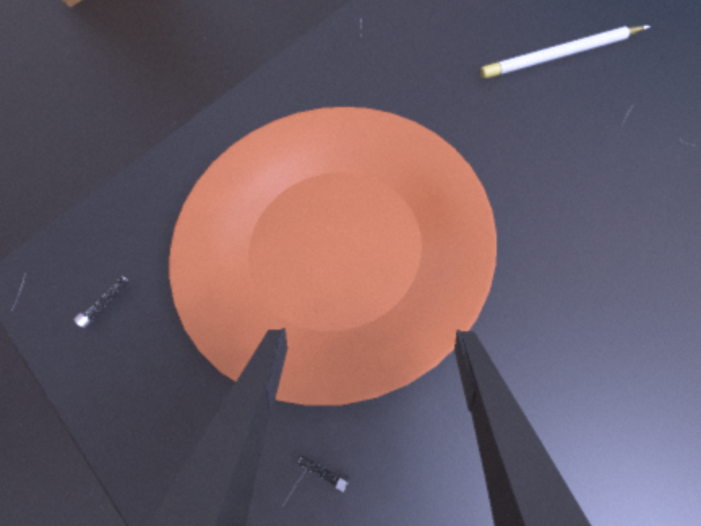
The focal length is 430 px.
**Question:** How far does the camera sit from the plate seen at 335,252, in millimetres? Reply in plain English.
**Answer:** The plate seen at 335,252 sits 275 millimeters from the camera.

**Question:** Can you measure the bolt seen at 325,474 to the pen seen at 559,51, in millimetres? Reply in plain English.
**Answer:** In the real scene, the bolt seen at 325,474 and the pen seen at 559,51 are separated by 332 millimeters, point to point.

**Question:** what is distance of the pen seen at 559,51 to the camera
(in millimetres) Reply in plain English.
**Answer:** The distance from the camera to the pen seen at 559,51 is 316 millimeters.

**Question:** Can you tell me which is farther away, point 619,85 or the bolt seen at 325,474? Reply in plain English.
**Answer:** Of point 619,85 and the bolt seen at 325,474, the one with the larger depth is point 619,85.

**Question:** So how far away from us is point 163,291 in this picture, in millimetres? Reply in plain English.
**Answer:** The estimated depth of point 163,291 from the camera is 282 millimeters.

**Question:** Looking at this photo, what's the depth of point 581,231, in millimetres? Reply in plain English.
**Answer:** The depth of point 581,231 is 267 millimeters.

